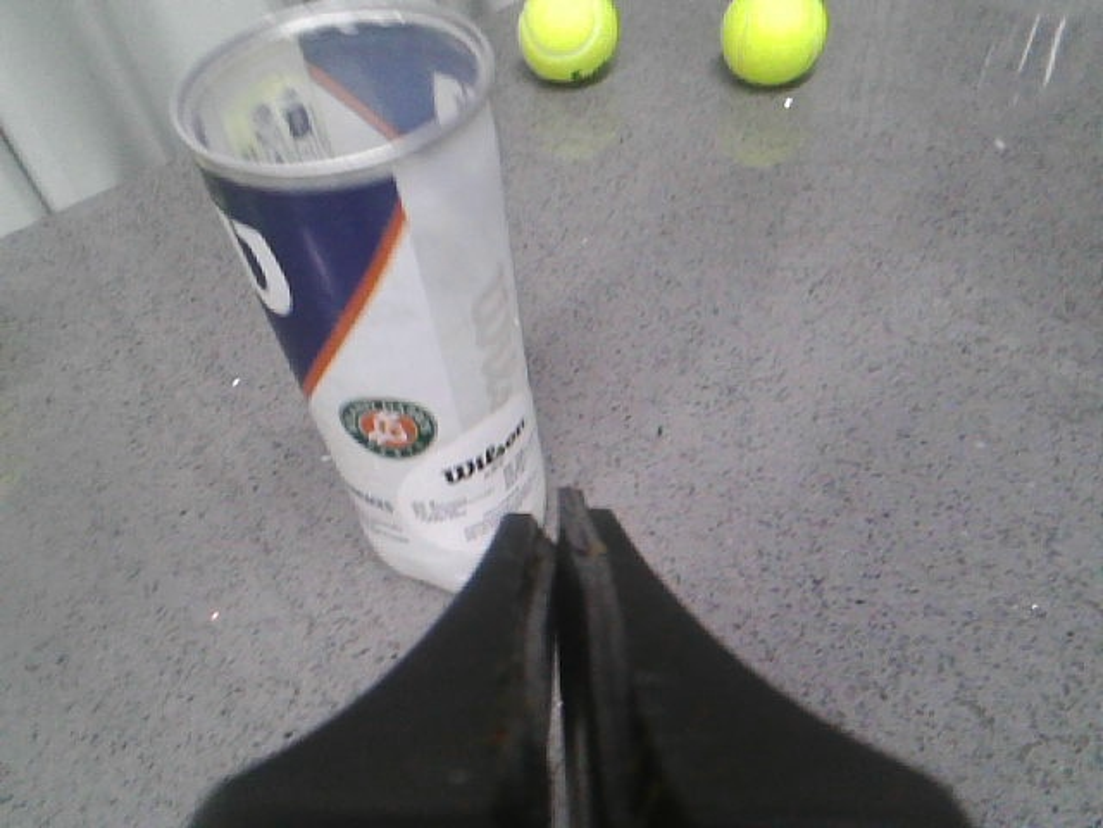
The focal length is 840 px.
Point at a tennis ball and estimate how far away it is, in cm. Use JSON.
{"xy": [771, 38], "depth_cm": 54.1}
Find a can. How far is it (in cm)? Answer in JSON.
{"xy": [338, 133], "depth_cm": 24.6}
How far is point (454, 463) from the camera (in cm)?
26.8
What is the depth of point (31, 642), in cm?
34.8
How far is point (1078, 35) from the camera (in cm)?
57.7
